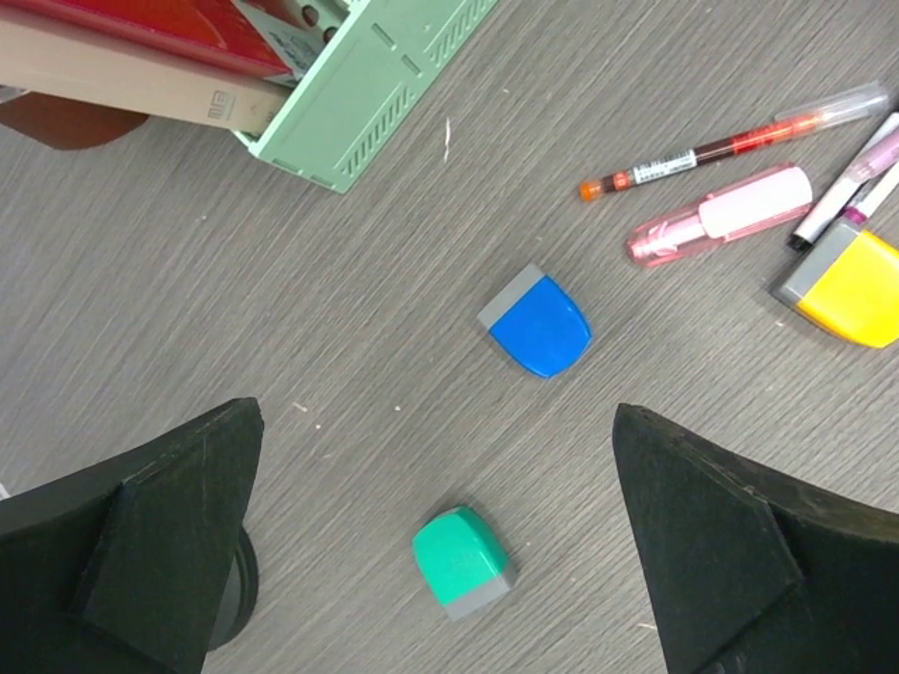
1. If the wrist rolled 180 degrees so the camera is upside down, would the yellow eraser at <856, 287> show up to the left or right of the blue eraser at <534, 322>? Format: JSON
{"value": "left"}
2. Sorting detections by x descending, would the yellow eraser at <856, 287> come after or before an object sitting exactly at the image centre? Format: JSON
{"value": "before"}
